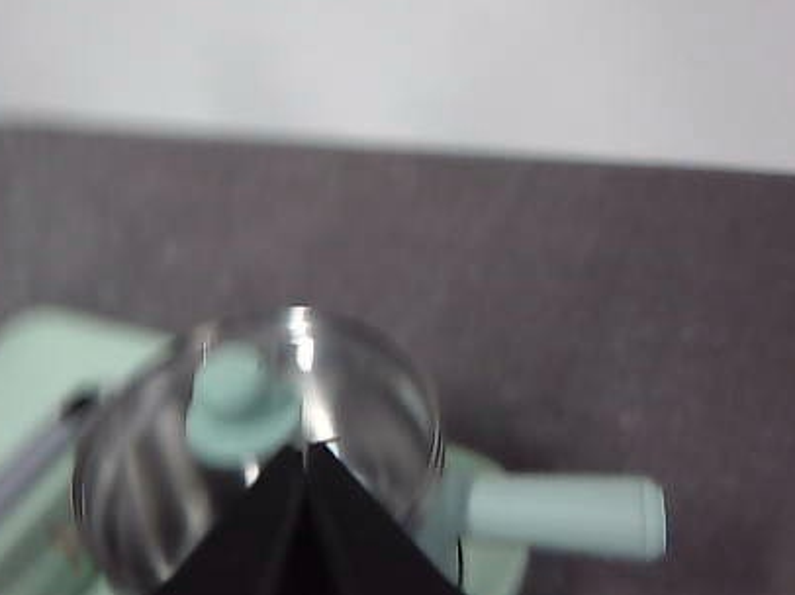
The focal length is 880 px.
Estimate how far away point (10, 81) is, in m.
1.035
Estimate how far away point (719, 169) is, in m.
0.706
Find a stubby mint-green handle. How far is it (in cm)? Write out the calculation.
Pixel: (609, 517)
Edges: (464, 513), (664, 519)
Apparent span = √((664 − 464)² + (519 − 513)²) = 200 px
Physical span ≈ 7.4 cm
Depth = focal length × physical span / apparent span = 880 × 7.4 / 200 = 32.6 cm
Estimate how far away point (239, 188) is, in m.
0.836
